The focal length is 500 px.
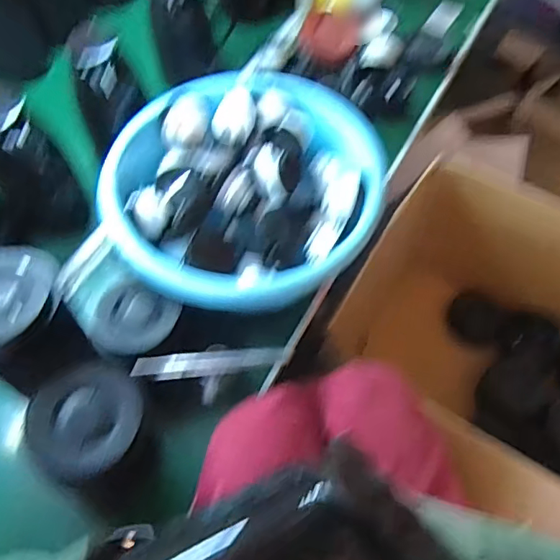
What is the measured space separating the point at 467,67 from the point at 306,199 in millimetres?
986

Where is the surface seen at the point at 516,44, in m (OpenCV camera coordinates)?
(0.607, -0.604, 1.296)

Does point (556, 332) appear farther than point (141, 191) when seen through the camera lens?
Yes

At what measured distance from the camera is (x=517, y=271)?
1.050 metres

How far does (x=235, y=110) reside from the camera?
0.736 meters

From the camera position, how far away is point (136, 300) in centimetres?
64.8

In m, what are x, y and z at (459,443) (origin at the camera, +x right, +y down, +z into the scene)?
(0.246, 0.223, 0.691)

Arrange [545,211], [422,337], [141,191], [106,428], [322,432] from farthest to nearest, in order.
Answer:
1. [422,337]
2. [545,211]
3. [141,191]
4. [322,432]
5. [106,428]

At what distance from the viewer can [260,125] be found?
0.734m

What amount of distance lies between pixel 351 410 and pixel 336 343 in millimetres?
550

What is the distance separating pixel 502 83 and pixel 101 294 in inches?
53.34

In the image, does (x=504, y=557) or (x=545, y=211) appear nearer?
(x=504, y=557)

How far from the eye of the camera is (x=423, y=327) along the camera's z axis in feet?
3.669

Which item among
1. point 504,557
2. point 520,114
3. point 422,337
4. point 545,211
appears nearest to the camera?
point 504,557

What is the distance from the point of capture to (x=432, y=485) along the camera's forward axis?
1.779ft

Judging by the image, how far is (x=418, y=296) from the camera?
1.122m

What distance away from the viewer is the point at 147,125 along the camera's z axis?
0.708 metres

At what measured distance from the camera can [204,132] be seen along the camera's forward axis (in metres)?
0.740

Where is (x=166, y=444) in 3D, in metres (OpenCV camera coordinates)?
(-0.141, 0.205, 0.627)

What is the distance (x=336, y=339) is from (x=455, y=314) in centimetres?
26.4

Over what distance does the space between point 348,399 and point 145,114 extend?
18.59 inches

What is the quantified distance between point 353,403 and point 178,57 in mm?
623

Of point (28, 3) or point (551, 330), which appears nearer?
point (28, 3)
